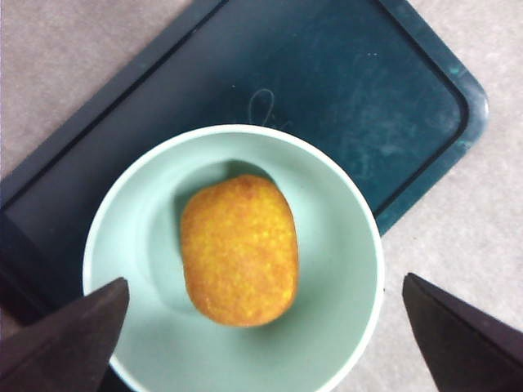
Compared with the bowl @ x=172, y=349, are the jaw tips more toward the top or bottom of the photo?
The jaw tips are closer to the top edge than the bowl @ x=172, y=349.
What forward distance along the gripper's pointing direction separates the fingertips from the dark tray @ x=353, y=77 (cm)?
The dark tray @ x=353, y=77: 11.8 cm.
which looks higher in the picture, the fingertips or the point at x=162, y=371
In the picture, the fingertips appear higher than the point at x=162, y=371.
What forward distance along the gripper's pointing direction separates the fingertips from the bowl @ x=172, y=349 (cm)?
The bowl @ x=172, y=349: 3.6 cm.
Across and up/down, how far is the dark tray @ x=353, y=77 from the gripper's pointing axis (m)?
Move the gripper 0.048 m to the right and 0.061 m up.
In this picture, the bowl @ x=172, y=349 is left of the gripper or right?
Looks like left.
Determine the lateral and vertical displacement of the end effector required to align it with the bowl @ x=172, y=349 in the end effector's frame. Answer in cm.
The in-plane displacement from the gripper axis to the bowl @ x=172, y=349 amounts to 4.7 cm to the left and 5.9 cm down.
